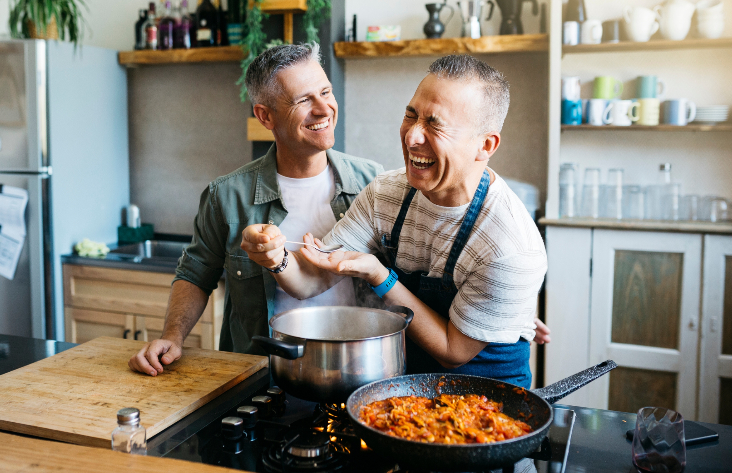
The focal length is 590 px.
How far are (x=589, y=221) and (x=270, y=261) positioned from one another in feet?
6.49

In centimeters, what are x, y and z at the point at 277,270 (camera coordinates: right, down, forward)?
(-22, 8, 145)

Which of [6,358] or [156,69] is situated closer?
[6,358]

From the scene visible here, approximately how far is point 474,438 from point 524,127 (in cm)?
251

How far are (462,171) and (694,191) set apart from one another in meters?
2.23

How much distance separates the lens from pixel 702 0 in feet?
9.05

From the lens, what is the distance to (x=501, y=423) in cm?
99

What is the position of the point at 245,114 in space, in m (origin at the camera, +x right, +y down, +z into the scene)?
(-0.75, -0.75, 3.65)

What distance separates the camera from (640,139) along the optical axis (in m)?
3.04

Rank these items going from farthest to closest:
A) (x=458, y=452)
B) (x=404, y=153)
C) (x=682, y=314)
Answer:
(x=682, y=314), (x=404, y=153), (x=458, y=452)

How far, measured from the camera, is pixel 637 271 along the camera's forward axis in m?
2.82

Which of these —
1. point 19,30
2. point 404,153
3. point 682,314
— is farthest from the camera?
point 19,30

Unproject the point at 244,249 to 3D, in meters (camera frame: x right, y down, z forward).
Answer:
(-0.28, 0.03, 1.35)

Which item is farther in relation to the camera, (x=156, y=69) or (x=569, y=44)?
(x=156, y=69)

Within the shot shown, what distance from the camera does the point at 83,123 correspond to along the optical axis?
3410 mm

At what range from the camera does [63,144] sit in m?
3.29

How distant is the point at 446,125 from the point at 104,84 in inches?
117

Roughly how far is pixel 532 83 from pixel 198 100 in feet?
6.68

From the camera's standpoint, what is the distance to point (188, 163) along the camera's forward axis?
3.82 meters

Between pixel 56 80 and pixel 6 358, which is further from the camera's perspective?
pixel 56 80

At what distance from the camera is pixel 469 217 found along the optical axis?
53.1 inches

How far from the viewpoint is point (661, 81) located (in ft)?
9.70

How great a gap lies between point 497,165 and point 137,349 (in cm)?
225
